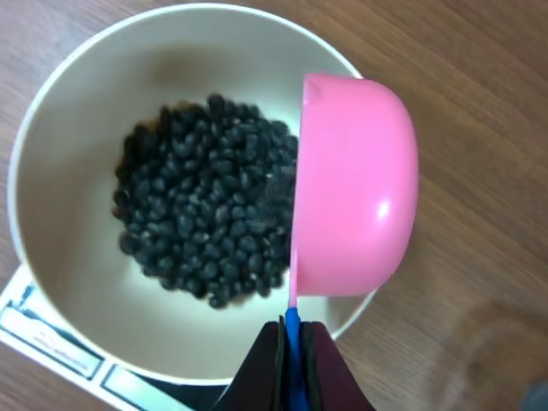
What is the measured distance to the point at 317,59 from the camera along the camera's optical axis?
17.9cm

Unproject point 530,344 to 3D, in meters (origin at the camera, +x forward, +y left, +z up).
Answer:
(0.271, -0.197, -0.106)

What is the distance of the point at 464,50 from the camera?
291 millimetres

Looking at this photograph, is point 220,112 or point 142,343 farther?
point 220,112

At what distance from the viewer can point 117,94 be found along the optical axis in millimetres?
190

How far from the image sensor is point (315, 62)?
0.595ft

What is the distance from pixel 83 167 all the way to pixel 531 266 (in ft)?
1.038

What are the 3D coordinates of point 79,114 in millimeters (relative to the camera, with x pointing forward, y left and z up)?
(178, 91, 43)

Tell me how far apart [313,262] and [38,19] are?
288 mm

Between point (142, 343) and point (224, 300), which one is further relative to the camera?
point (224, 300)

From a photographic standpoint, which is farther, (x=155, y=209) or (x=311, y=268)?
(x=155, y=209)

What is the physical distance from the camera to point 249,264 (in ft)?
0.687

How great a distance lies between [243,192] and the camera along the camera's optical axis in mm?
209

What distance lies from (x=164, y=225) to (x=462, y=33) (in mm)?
277

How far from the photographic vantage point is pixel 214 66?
201 mm

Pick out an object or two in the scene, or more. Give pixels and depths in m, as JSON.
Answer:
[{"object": "pink scoop", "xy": [355, 193], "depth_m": 0.089}]

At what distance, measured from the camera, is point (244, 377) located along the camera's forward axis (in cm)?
6.6

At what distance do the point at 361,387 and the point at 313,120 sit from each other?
23.1cm
